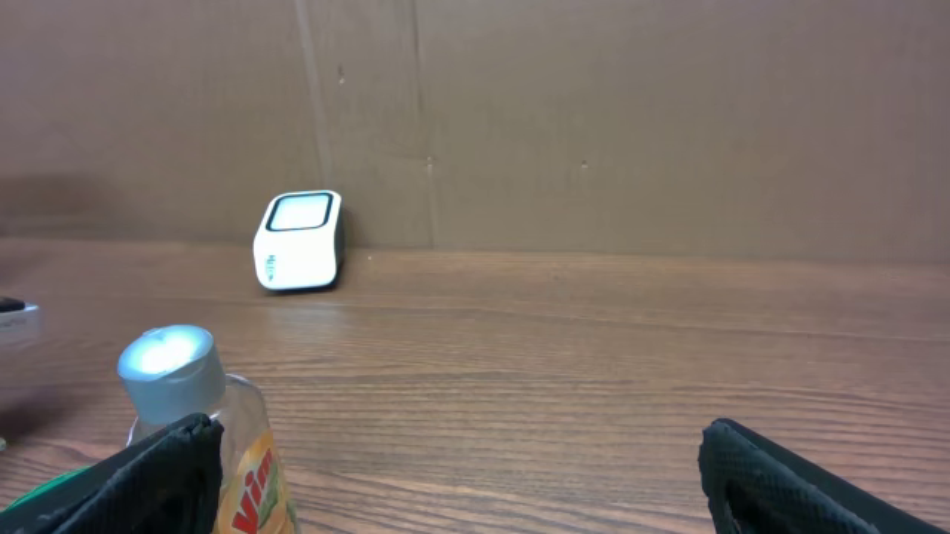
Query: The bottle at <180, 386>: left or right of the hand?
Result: Left
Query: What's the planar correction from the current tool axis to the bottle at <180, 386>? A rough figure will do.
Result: Left: 10cm and down: 4cm
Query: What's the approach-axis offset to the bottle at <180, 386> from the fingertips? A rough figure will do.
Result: About 6cm
